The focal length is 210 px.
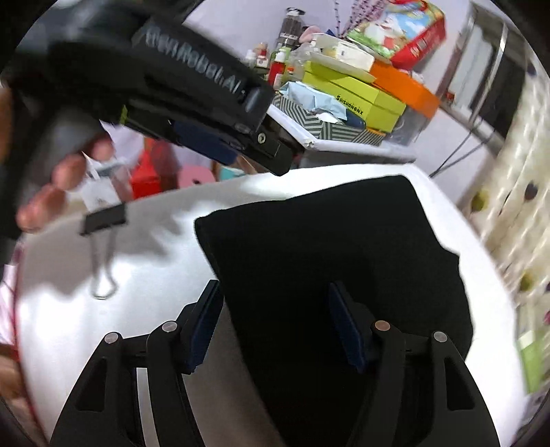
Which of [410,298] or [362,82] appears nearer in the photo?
[410,298]

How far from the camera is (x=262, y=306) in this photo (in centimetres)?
11.3

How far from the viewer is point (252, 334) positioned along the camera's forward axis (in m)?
0.11

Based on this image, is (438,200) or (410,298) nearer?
(410,298)

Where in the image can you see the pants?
[330,248]

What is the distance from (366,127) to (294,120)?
16.5 cm

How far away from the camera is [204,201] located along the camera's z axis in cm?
17.7

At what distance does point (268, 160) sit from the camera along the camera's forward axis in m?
0.11

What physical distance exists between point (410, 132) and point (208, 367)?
0.74 metres

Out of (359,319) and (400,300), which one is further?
(400,300)

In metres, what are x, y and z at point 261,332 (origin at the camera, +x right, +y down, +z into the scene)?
(-0.007, 0.056, 0.107)

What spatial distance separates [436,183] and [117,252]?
0.78 meters

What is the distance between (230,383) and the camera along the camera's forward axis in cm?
9.5

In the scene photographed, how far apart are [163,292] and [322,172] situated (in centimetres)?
22.1

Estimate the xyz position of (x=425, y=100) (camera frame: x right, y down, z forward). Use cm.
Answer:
(41.6, -35.7, 38.3)

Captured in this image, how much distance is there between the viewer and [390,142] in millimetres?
517

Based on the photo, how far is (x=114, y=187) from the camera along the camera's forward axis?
26.90 inches

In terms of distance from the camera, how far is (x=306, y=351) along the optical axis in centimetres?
10.4
